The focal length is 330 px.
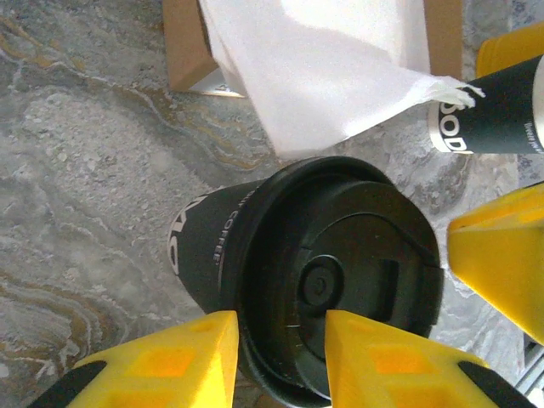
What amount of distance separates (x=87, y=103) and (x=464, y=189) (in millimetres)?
379

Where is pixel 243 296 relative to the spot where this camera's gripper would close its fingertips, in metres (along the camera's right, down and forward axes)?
(-0.011, -0.008, 0.004)

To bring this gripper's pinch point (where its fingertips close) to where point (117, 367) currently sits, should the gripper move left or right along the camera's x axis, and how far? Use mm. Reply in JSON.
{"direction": "left", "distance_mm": 31}

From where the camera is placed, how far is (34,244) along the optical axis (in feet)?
0.513

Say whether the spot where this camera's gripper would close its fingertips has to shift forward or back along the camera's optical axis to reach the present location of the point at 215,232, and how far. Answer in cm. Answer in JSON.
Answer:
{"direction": "forward", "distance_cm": 2.6}

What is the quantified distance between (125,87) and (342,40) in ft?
0.471

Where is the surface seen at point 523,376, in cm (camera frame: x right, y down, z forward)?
(37.7, 26.4, 50.4)

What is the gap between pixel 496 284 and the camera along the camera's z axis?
10.1cm

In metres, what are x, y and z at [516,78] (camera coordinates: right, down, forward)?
(0.193, -0.101, 0.265)

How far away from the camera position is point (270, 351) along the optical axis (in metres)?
0.094

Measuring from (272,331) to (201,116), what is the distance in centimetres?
14.7

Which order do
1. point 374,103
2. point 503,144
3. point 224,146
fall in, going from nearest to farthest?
point 374,103, point 224,146, point 503,144

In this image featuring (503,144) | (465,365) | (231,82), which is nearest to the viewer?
(465,365)

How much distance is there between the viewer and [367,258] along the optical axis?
0.109 m

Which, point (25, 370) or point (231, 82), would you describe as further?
point (25, 370)

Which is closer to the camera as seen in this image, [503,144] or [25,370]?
[25,370]

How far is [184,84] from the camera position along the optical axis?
17.9 cm

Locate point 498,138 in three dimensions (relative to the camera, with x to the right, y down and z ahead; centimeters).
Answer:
(19.1, -5.6, 28.4)

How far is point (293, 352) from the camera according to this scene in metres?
0.090

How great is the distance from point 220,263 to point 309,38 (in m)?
0.158

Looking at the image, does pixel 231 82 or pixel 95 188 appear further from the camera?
pixel 95 188

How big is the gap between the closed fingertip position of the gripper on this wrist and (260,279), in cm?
1.5

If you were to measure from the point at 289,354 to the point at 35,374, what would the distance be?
0.472 feet

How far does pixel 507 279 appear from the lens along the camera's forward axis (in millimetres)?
97

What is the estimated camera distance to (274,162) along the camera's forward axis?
0.232 meters

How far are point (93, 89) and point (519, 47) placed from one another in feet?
1.377

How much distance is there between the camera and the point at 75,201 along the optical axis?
16.5 centimetres
